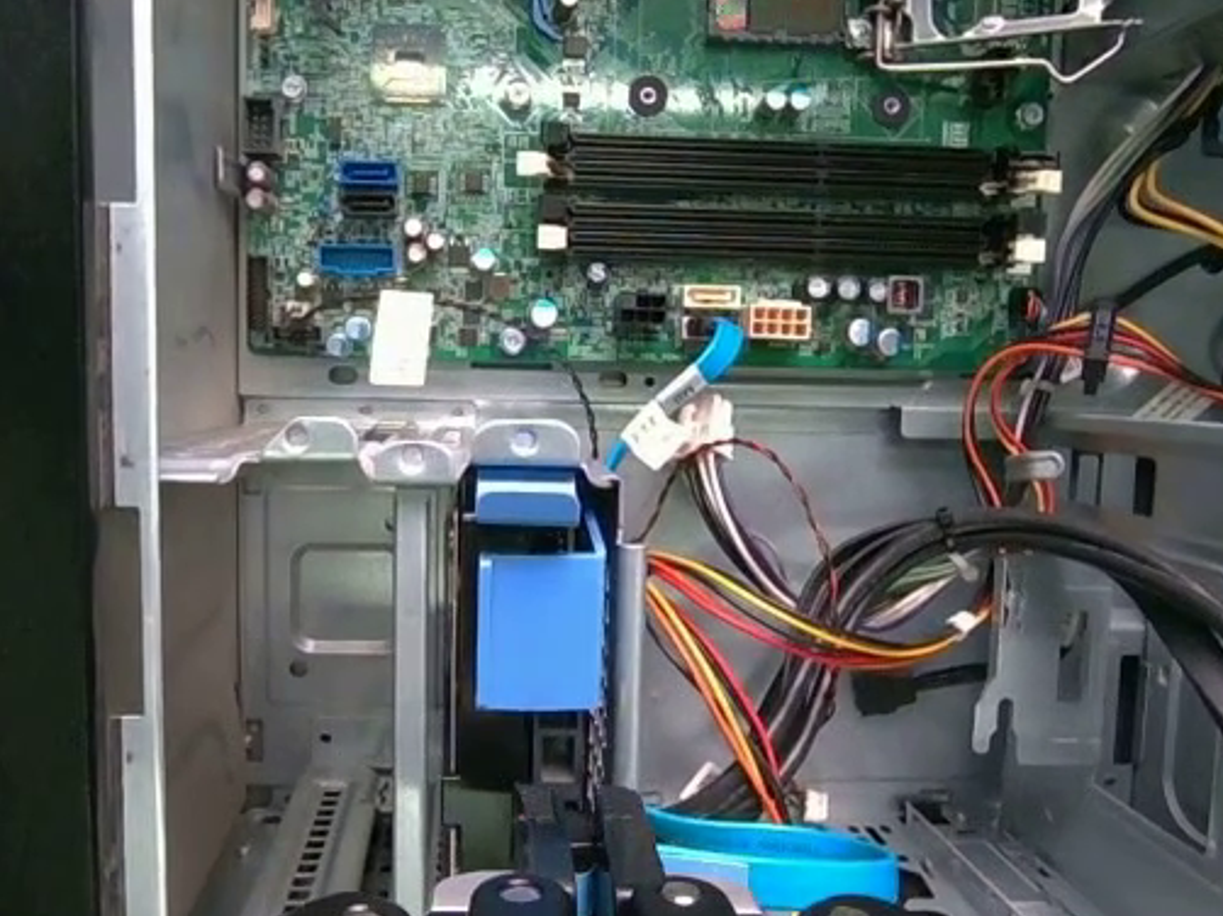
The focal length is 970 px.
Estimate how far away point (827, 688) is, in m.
0.260
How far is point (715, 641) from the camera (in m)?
0.312
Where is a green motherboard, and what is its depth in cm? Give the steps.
Location: (563, 96)
Edges: (244, 115), (1043, 115)
Span in pixels = 1043 - 244 = 799 px
True span: about 24.0 cm
Distance = focal length * true span / span in pixels = 970 * 24.0 / 799 = 29.1 cm
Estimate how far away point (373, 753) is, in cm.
31.3
